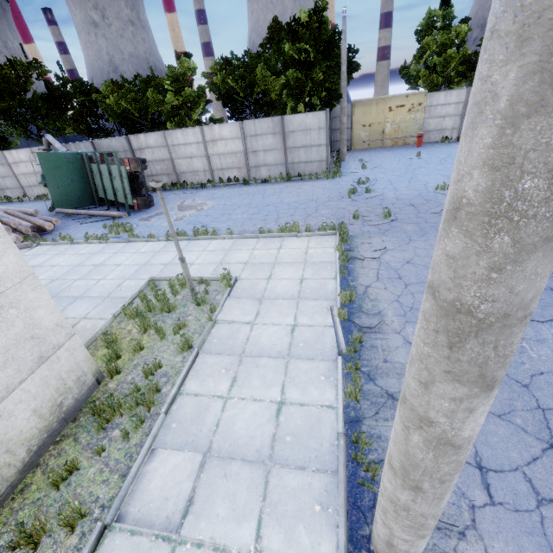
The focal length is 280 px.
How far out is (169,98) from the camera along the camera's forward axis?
1959 cm

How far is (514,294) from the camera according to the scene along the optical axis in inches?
42.3

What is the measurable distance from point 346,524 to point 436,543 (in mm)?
1022

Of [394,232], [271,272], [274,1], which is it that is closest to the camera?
[271,272]

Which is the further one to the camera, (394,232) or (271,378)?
(394,232)

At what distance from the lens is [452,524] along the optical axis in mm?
3262

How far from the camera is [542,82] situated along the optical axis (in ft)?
2.49

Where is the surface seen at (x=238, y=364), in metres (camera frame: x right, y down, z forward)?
(-0.78, 1.83, 5.75)

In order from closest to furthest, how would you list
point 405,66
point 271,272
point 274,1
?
1. point 271,272
2. point 405,66
3. point 274,1

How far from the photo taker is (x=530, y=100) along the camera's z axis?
789mm

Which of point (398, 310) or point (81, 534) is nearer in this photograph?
point (81, 534)

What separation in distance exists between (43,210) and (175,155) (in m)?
10.0

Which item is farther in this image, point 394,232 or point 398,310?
point 394,232

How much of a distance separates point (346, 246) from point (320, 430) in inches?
256

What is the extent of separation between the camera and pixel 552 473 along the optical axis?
11.9 ft

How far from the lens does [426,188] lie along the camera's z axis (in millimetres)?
13836

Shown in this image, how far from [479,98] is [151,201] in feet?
59.2

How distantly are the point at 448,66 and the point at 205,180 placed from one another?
26.0 m

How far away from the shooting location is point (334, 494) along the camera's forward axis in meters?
3.69

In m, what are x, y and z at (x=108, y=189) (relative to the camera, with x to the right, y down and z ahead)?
(-10.16, -5.25, 16.72)

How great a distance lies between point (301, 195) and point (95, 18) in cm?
10701

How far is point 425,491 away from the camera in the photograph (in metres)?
2.00

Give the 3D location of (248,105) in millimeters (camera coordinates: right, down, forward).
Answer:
(-2103, -12778, 20703)
